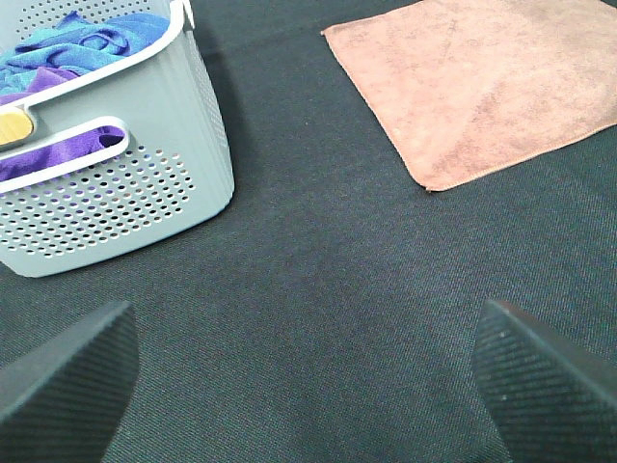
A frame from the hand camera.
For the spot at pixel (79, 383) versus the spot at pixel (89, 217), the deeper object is the spot at pixel (89, 217).
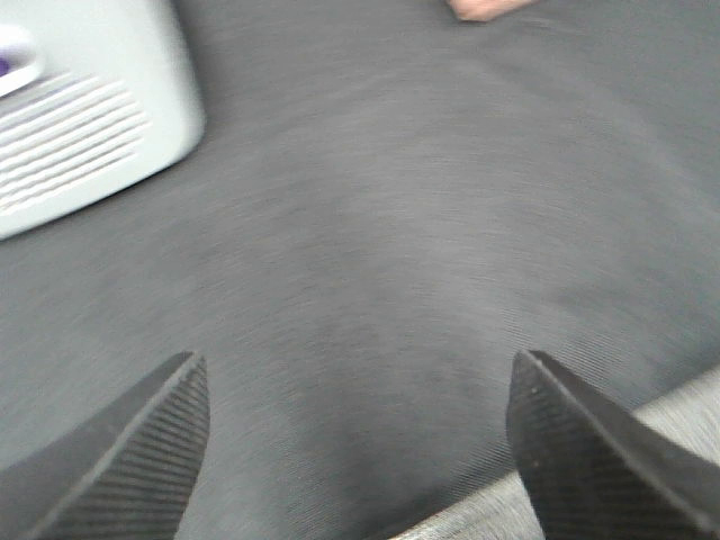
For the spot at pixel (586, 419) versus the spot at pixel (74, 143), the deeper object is the spot at pixel (74, 143).
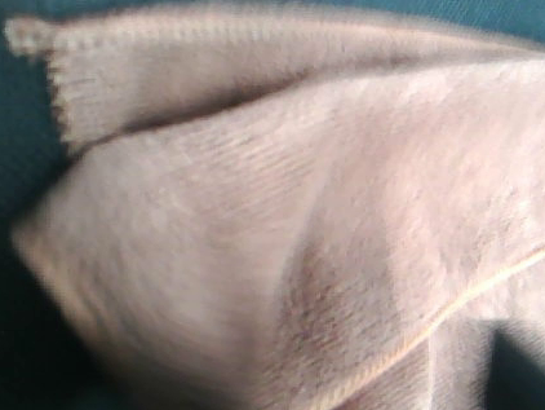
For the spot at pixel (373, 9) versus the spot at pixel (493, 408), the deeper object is the spot at pixel (373, 9).
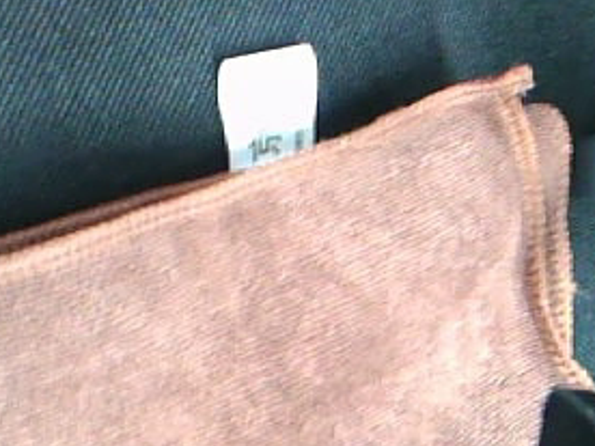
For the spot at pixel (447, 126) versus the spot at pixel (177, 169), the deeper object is the spot at pixel (447, 126).
